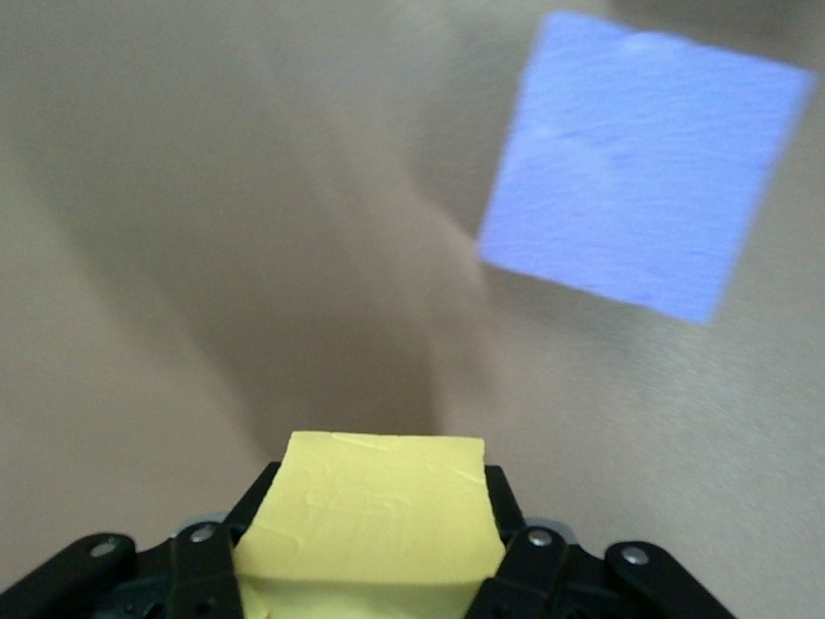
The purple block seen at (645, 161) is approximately 6 cm in width.
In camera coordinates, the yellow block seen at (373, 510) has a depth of 13 cm.
